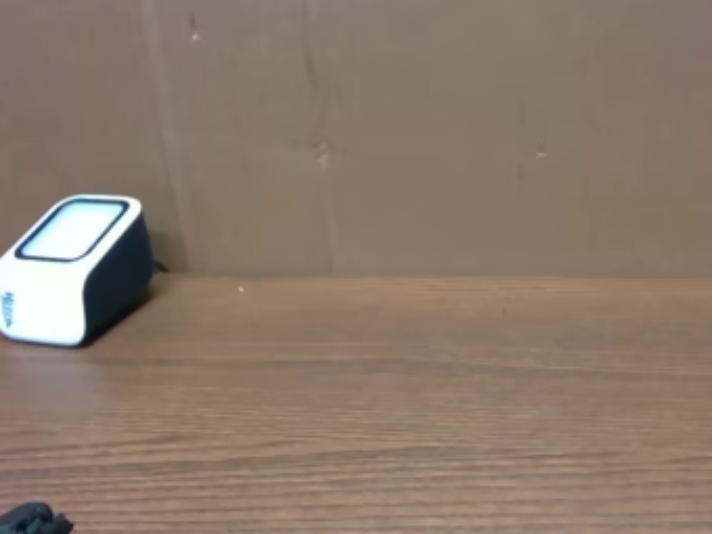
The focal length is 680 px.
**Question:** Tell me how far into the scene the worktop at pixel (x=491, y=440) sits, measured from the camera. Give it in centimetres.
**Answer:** I'd estimate 40.4 cm.

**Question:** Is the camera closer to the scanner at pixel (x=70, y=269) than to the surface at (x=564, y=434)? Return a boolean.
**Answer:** False

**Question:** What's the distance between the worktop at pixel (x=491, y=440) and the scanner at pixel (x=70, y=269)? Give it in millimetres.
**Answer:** I get 353 mm.

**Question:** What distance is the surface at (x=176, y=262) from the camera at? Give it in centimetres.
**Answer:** 69.6 cm or so.

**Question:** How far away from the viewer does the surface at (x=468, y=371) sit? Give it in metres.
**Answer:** The surface at (x=468, y=371) sits about 0.478 m away.

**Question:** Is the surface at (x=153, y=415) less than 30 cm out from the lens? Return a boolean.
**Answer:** False

